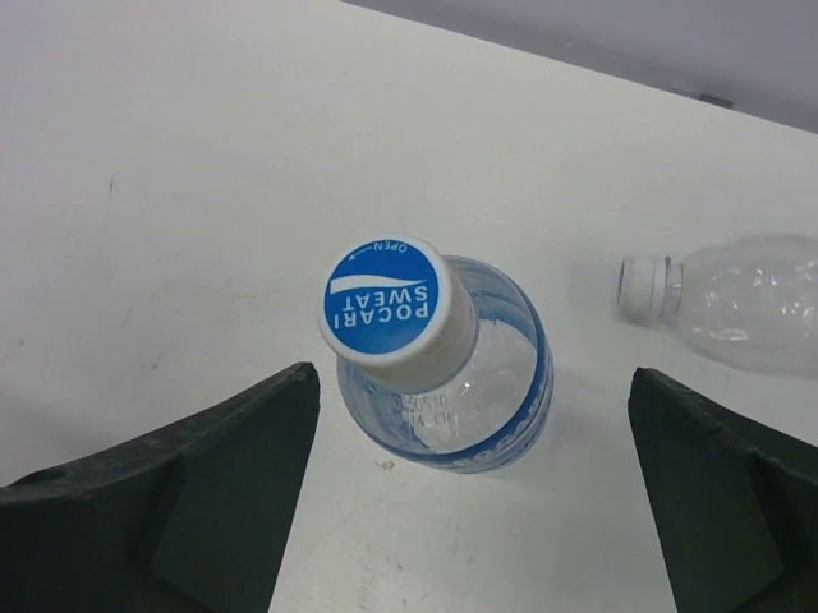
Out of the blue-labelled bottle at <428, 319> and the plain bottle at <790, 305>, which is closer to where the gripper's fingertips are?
The blue-labelled bottle.
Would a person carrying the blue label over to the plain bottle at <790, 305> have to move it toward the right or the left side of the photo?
Right.
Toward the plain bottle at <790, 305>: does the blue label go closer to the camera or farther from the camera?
Farther.
